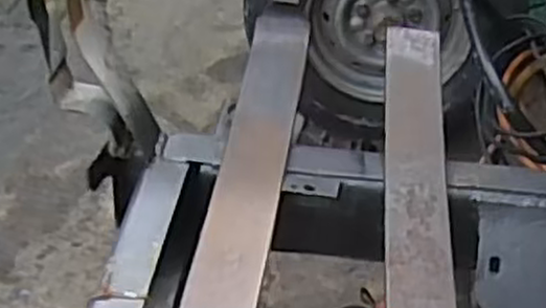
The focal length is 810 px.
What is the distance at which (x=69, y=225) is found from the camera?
6.606 feet

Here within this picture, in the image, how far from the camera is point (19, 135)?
2.239 metres

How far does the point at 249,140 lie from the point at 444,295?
0.280 metres

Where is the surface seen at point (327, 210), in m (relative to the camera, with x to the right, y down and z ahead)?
(0.060, 0.060, 0.875)

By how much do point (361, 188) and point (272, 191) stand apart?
0.327 feet

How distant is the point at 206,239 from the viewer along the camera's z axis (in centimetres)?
79.2

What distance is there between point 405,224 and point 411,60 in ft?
0.757

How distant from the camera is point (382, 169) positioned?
88.3 cm

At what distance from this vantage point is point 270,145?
2.913 feet

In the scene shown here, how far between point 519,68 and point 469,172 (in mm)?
669

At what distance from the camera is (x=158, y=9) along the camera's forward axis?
2829mm

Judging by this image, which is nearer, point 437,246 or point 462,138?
point 437,246

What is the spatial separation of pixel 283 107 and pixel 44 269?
3.803 feet

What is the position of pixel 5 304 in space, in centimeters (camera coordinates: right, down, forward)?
(-56.4, 32.4, 183.4)

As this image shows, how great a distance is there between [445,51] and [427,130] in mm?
791

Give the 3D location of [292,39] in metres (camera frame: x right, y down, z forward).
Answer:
(0.025, -0.136, 0.978)

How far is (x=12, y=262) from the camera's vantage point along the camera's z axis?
1936 mm

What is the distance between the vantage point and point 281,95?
93.8cm

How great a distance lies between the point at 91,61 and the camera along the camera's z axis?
2.672ft
